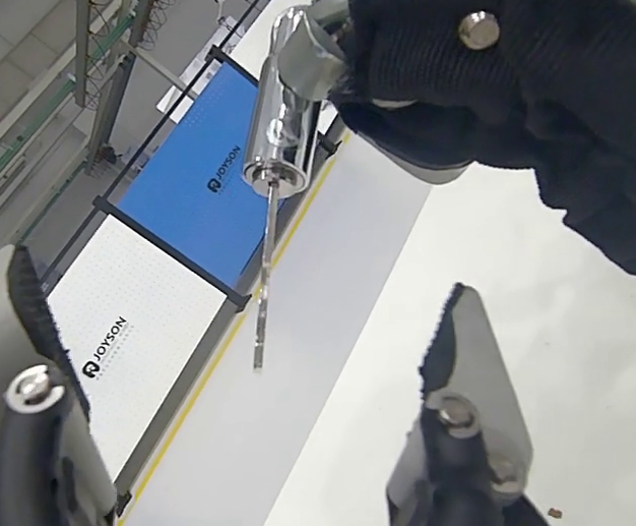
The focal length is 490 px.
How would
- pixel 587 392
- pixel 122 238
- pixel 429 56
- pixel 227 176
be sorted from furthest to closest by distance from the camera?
pixel 227 176, pixel 122 238, pixel 587 392, pixel 429 56

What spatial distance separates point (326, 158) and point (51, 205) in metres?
4.05

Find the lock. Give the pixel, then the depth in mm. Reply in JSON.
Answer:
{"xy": [280, 109], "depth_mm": 128}

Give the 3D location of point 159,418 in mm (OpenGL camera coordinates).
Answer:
(-967, -954, -2844)

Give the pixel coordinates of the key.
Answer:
(265, 276)

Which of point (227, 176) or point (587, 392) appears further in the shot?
point (227, 176)

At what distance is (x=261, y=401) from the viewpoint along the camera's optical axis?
2.17 meters

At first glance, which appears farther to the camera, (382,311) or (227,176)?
(227,176)

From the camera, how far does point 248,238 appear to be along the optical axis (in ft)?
10.96

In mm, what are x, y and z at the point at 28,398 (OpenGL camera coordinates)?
(-49, -23, -76)

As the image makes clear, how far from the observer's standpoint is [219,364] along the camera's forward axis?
285.6 cm

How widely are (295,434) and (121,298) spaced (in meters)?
1.58

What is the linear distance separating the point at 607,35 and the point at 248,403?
7.598ft

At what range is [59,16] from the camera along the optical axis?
5.58m

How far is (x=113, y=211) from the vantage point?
2.90 m

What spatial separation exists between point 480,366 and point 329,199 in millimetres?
3109

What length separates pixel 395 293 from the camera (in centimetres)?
62.6

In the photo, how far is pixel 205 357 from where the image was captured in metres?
3.06

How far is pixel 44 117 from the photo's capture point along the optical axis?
5.79 meters
